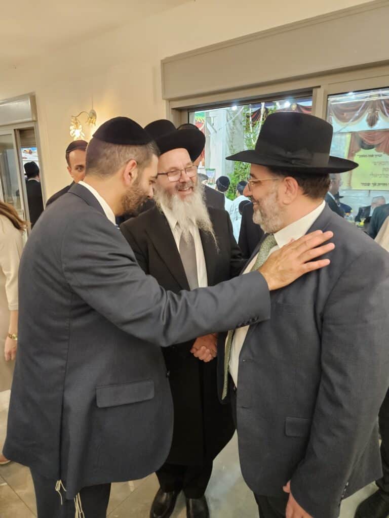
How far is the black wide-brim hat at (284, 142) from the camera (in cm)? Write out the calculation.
Endpoints: (226, 158), (357, 166)
Real size ≈ 36.1 cm
Apparent size = √((357 − 226)² + (166 − 158)²) = 131 px
Focal length ≈ 340 px
Distance from the camera = focal length × real size ÷ apparent size = 340 × 36.1 ÷ 131 = 93.7 cm
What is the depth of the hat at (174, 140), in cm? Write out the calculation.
Endpoints: (144, 129), (205, 140)
Real size ≈ 24.2 cm
Apparent size = √((205 − 144)² + (140 − 129)²) = 62 px
Distance from the camera = focal length × real size ÷ apparent size = 340 × 24.2 ÷ 62 = 132.7 cm
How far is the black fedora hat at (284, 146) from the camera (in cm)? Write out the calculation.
Endpoints: (226, 158), (358, 165)
Real size ≈ 36.2 cm
Apparent size = √((358 − 226)² + (165 − 158)²) = 132 px
Distance from the camera = focal length × real size ÷ apparent size = 340 × 36.2 ÷ 132 = 93.2 cm
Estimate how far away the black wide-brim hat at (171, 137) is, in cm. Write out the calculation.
Endpoints: (144, 128), (205, 140)
Real size ≈ 24.2 cm
Apparent size = √((205 − 144)² + (140 − 128)²) = 62 px
Distance from the camera = focal length × real size ÷ apparent size = 340 × 24.2 ÷ 62 = 132.7 cm
